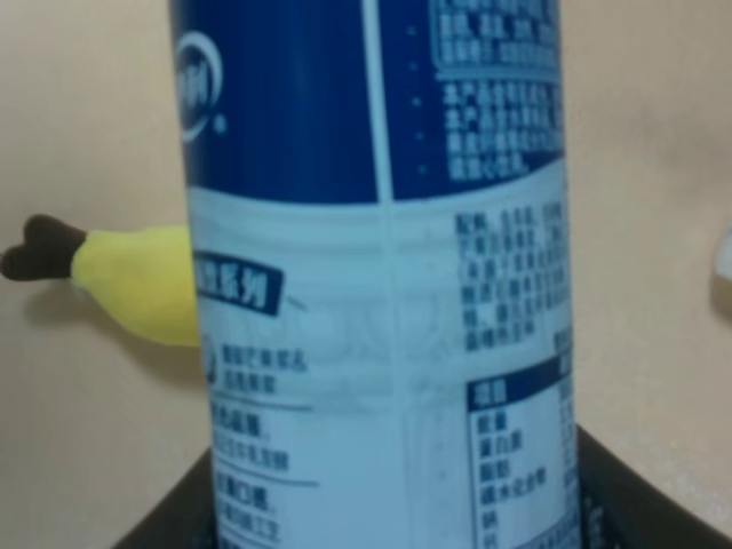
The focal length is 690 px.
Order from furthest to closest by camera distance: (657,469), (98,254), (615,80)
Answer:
(615,80)
(657,469)
(98,254)

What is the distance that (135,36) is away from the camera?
296mm

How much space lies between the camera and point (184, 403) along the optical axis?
0.266 m

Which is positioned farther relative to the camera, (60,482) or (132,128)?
(132,128)

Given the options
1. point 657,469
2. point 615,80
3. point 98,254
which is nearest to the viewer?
point 98,254

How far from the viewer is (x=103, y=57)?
292 millimetres

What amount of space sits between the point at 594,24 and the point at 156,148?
0.200 metres

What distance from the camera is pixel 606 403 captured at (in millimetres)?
280

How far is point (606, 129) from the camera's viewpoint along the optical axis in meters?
0.306

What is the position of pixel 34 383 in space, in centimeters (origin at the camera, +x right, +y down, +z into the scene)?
(-12.5, 4.0, 26.3)

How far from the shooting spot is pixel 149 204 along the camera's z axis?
0.282 m

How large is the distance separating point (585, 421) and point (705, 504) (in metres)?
0.056

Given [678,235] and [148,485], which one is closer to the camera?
[148,485]

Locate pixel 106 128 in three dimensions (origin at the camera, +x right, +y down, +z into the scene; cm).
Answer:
(-10.7, -6.0, 28.6)

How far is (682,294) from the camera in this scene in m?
0.293

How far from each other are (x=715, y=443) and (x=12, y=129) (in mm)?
307

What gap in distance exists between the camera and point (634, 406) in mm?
281

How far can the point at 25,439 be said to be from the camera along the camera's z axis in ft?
0.846

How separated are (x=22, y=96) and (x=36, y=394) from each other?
0.394ft

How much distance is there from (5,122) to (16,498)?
0.145 m

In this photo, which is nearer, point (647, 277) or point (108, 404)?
point (108, 404)

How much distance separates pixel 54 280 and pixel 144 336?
0.050 meters

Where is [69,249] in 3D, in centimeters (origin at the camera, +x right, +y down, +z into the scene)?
(-10.8, -0.9, 25.4)
